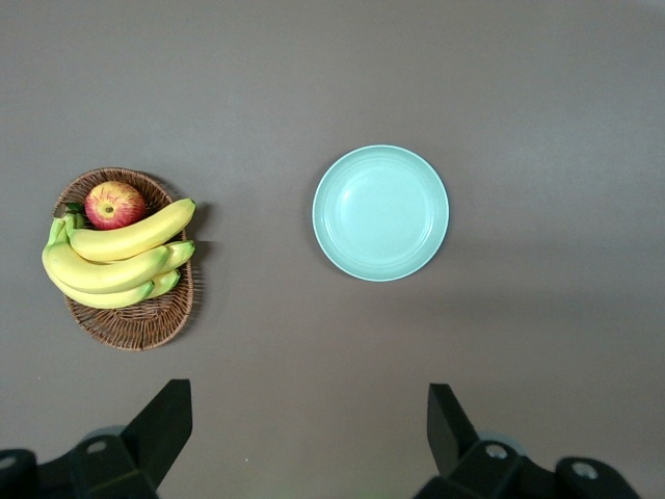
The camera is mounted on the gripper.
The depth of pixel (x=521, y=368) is 642 millimetres.
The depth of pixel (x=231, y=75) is 588 millimetres.
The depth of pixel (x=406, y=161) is 586 millimetres.
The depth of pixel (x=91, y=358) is 658 millimetres.
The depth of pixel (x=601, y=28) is 567 millimetres.
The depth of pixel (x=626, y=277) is 617 millimetres.
